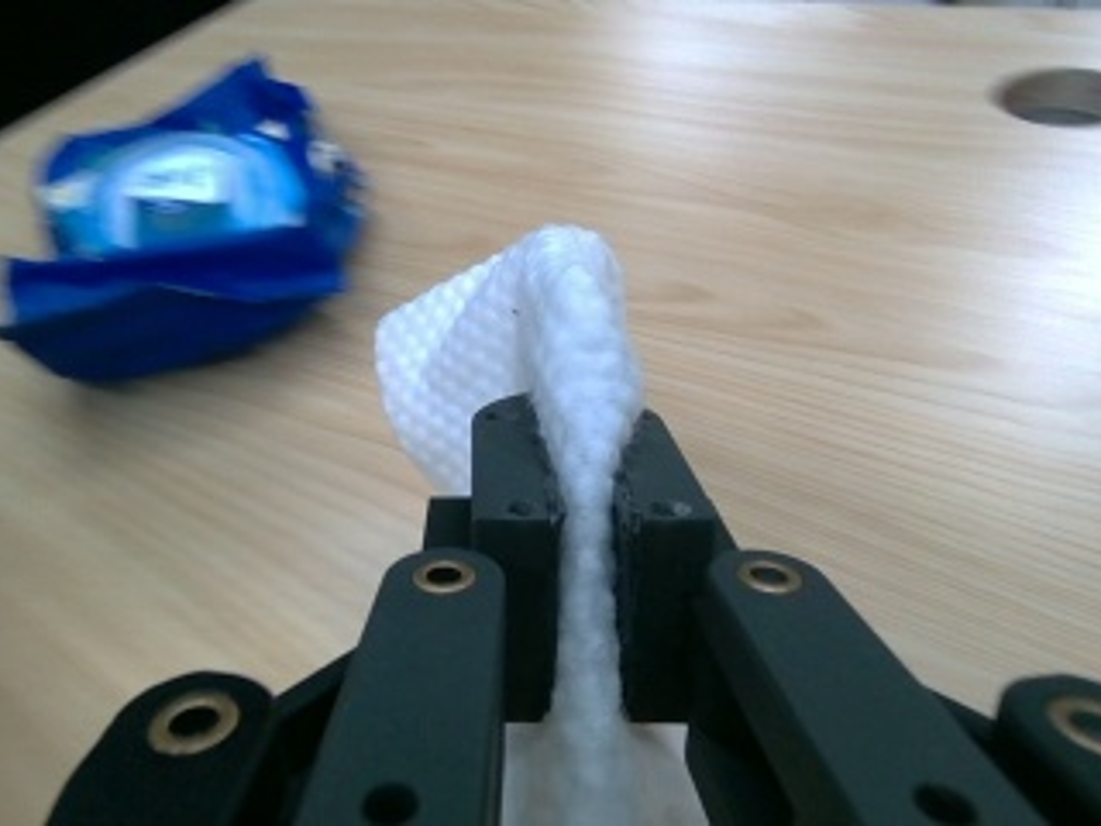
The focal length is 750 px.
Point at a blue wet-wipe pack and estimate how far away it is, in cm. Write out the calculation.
Location: (201, 201)
Endpoints: (10, 307), (351, 158)
Size in pixels = sqrt((351 - 10)^2 + (307 - 158)^2) = 372 px
Real size: about 14.0 cm
Distance = focal length * real size / size in pixels = 750 * 14.0 / 372 = 28.2 cm
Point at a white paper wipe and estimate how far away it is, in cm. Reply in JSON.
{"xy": [548, 345], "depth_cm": 10.8}
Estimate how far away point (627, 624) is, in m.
0.080
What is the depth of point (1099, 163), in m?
0.264
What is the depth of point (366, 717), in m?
0.053
